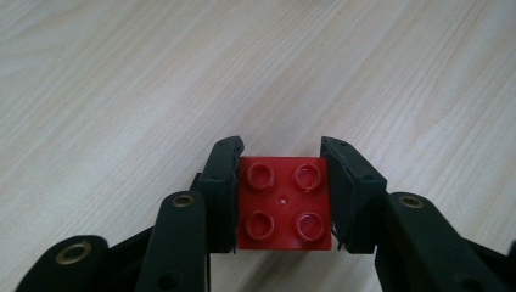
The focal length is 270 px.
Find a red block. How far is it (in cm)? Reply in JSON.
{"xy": [284, 197], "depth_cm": 8.5}
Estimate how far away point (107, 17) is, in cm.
14.1
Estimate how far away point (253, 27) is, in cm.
13.8
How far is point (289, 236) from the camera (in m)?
0.08
